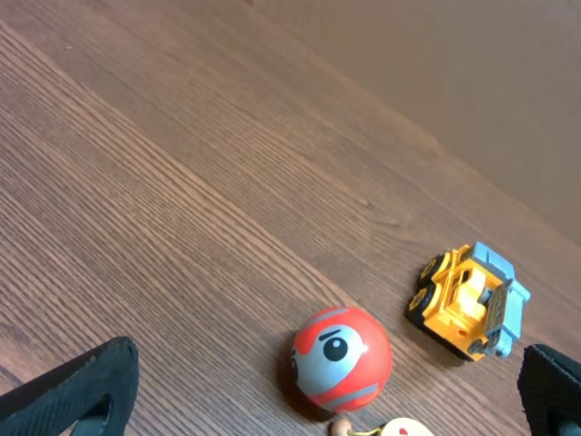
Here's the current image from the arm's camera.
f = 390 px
Projected onto the approach axis, the distance from the fingertips to the yellow toy truck at pixel (469, 304) comes to 15.3cm.
The left-right offset of the yellow toy truck at pixel (469, 304) with respect to the end effector is 9.7cm right.
